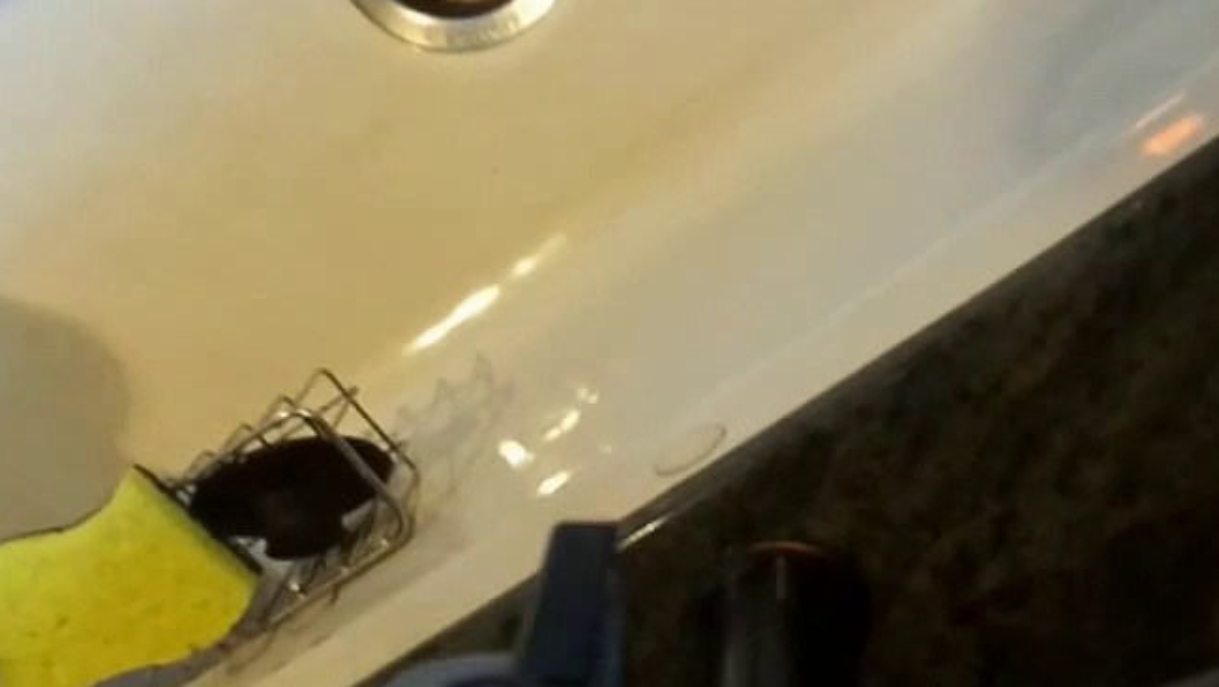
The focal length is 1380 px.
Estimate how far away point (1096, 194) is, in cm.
44.0
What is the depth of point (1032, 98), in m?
0.584
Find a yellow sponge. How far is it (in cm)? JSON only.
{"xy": [94, 599], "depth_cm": 55.4}
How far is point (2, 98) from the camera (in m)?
0.636
